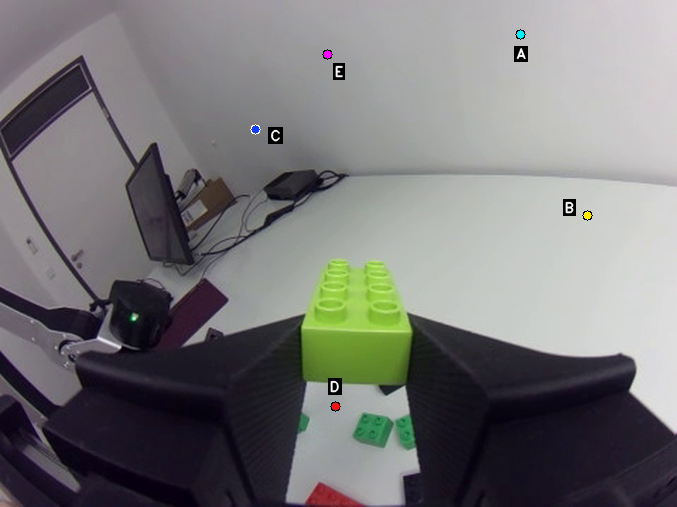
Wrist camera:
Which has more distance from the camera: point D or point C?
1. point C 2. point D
1
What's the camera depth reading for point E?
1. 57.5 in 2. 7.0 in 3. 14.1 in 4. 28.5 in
4
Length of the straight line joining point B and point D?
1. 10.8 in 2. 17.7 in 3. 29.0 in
2
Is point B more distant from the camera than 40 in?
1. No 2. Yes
1
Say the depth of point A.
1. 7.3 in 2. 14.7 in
2
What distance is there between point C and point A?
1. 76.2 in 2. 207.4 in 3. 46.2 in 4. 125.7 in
3
